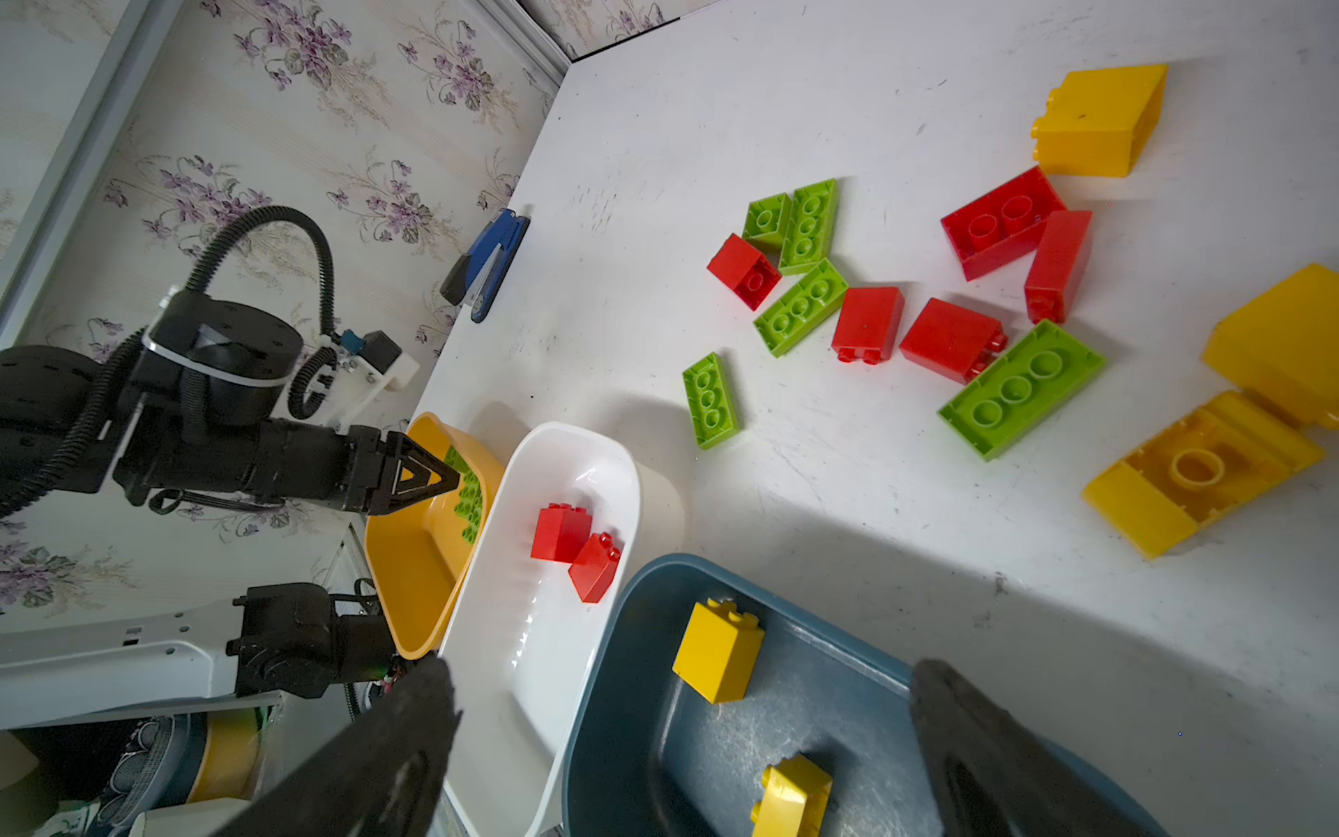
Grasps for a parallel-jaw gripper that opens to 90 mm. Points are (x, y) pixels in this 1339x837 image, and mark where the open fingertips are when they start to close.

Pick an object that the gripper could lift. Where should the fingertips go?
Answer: [[686, 420], [743, 385]]

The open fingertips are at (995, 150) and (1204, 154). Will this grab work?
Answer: Yes

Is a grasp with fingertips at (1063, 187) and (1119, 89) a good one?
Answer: Yes

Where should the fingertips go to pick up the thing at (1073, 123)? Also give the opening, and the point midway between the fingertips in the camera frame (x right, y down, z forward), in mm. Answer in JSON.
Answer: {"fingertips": [[1027, 137], [1184, 116]], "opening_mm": 62, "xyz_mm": [218, -139, 242]}

